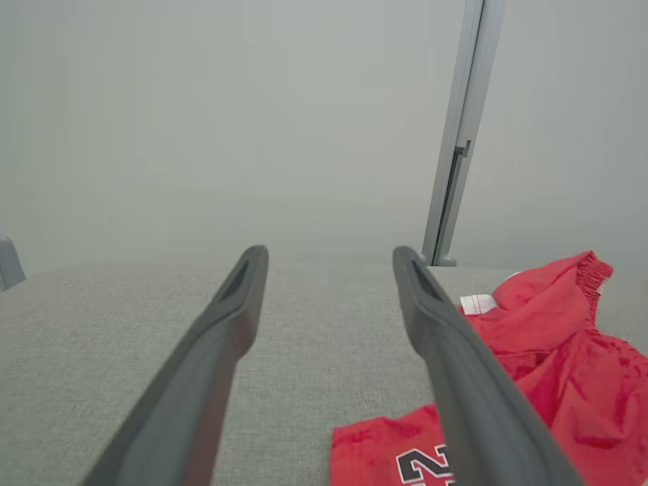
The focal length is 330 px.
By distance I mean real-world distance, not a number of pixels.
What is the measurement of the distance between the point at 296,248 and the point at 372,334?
0.469 meters

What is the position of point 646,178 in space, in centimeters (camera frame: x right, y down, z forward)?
(69.9, -13.9, 66.1)

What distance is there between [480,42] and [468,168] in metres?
0.233

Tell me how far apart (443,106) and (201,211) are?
54.9cm

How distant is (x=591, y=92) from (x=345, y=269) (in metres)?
0.609

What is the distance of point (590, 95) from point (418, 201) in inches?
15.28

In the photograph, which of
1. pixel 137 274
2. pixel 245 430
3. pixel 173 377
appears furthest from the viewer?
pixel 137 274

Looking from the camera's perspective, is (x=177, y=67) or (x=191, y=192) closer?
(x=177, y=67)

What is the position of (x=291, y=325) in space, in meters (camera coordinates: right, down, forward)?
(-0.031, 0.080, 0.326)

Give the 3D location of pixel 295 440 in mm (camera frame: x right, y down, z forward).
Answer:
(-18, 131, 222)

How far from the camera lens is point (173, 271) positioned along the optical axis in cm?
43.2

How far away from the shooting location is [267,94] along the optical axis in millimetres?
628

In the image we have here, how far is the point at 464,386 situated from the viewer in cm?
6.3

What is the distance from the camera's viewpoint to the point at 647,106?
59.9 centimetres

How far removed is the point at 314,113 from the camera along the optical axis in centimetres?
63.8

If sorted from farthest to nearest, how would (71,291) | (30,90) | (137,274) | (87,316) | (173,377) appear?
1. (30,90)
2. (137,274)
3. (71,291)
4. (87,316)
5. (173,377)

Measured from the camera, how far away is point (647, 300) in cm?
38.8

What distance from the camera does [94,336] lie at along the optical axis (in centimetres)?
31.1

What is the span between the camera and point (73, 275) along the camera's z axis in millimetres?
434

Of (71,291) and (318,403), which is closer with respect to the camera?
(318,403)

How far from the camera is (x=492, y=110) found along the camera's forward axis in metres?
0.620

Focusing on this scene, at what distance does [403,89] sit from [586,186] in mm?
455
